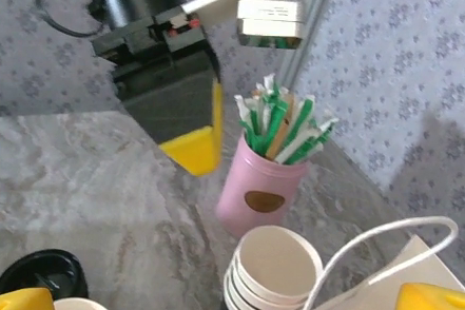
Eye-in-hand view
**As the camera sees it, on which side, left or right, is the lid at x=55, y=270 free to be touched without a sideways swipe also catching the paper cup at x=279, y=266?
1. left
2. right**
1

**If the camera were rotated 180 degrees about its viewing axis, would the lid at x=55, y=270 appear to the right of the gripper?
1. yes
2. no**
1

